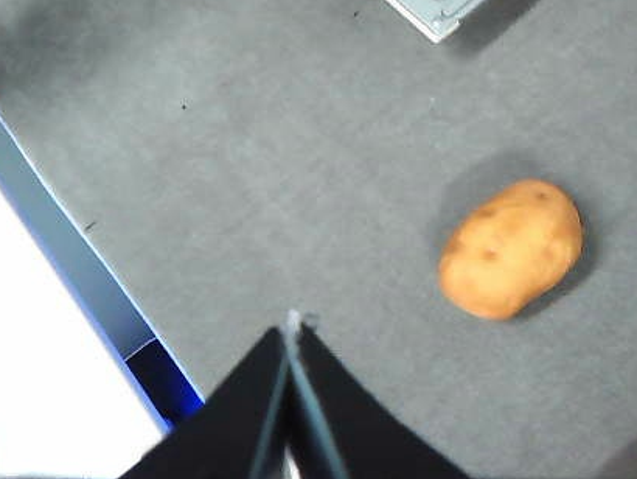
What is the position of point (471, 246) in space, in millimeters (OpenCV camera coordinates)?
(87, 4, 402)

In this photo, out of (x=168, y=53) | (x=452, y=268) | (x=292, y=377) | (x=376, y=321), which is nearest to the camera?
(x=292, y=377)

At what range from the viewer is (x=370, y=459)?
0.280ft

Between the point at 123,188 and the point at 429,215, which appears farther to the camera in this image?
the point at 123,188

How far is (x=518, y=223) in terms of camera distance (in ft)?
1.309

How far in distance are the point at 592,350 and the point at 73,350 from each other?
13.07 inches

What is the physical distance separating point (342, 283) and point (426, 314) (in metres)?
0.057

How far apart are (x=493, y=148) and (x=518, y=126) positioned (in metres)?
0.023

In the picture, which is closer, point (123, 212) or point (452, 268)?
point (452, 268)

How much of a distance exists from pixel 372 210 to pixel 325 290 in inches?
2.45

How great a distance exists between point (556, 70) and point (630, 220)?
113mm

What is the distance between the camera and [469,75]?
19.25 inches

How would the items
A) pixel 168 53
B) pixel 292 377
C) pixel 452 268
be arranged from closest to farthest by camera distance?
pixel 292 377, pixel 452 268, pixel 168 53

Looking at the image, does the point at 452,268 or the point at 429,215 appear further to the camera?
the point at 429,215

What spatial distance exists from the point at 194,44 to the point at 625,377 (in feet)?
1.213

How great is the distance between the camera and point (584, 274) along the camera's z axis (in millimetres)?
443

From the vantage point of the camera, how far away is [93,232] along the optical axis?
0.493 meters

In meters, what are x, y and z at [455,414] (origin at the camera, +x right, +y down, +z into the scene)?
(0.083, 0.105, 0.432)

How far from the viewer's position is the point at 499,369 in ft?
1.427

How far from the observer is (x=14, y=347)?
476 millimetres

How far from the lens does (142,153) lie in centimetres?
50.4

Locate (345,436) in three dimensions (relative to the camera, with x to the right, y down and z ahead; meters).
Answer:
(0.003, 0.025, 0.090)

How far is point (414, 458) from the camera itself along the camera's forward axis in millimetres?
87
